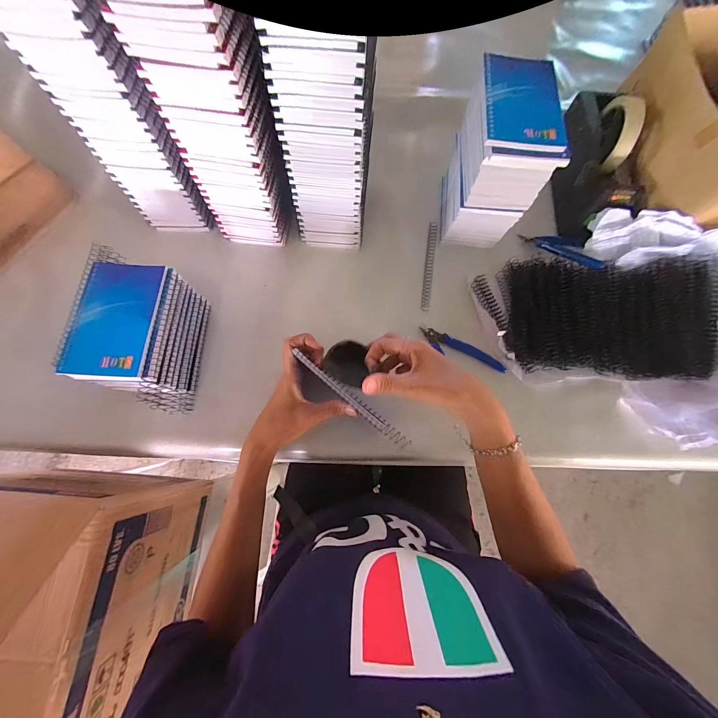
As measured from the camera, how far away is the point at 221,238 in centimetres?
48.6

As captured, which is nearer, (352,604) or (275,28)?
(352,604)

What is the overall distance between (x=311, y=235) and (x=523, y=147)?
0.283 m

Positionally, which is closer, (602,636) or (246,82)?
(602,636)

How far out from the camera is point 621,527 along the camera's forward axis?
1.103m

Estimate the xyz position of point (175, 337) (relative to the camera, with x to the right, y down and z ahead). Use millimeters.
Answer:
(-218, -25, 376)

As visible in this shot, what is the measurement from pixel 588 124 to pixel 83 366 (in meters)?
0.710

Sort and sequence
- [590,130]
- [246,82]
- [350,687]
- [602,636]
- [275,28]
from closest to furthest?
[350,687] < [602,636] < [275,28] < [246,82] < [590,130]

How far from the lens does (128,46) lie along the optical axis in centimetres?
25.9

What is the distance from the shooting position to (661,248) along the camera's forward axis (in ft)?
1.406

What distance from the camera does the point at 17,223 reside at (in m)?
0.453

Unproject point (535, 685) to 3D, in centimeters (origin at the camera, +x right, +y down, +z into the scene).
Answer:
(10.0, 18.6, 18.0)

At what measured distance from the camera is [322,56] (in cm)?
27.1

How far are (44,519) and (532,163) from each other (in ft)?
2.088

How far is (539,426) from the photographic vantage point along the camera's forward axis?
0.417m

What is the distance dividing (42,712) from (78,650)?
0.041 meters

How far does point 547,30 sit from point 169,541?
1.192 metres

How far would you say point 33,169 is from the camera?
449 millimetres

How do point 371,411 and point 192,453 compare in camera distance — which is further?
point 192,453

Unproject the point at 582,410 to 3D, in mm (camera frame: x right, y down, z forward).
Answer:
(298, 68, 423)

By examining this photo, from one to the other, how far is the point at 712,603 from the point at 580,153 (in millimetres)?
1474

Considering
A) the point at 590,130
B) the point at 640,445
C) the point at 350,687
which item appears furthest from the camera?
the point at 590,130

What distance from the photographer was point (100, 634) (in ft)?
1.120
